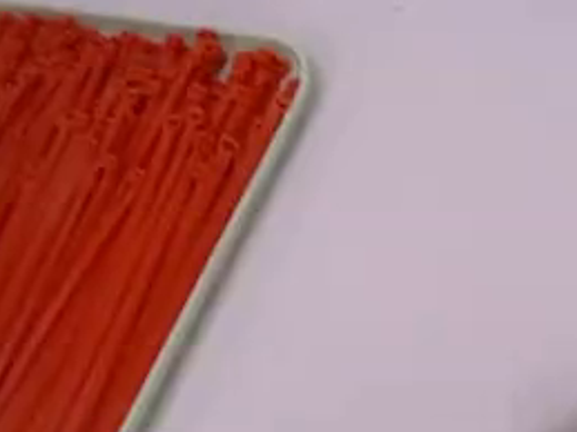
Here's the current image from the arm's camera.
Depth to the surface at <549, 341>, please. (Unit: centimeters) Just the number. 32.5
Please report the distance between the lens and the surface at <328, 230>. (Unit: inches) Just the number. 15.3
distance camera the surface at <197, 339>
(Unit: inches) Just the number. 15.2
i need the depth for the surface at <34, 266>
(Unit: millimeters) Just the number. 429
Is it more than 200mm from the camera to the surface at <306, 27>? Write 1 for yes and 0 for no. 1
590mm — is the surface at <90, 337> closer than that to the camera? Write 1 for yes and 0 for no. 1
